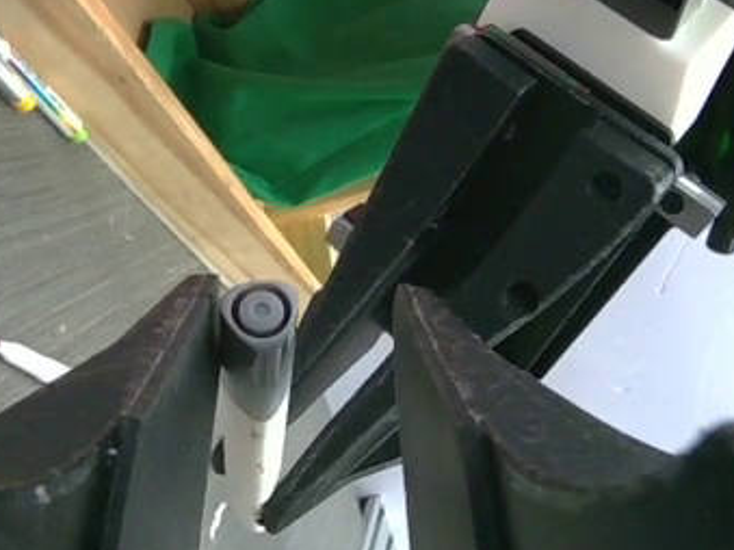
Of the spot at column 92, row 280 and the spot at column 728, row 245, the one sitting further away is the spot at column 92, row 280.
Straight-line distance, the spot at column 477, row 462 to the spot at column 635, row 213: 5.1 inches.
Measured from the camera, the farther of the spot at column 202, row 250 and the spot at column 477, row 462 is the spot at column 202, row 250.
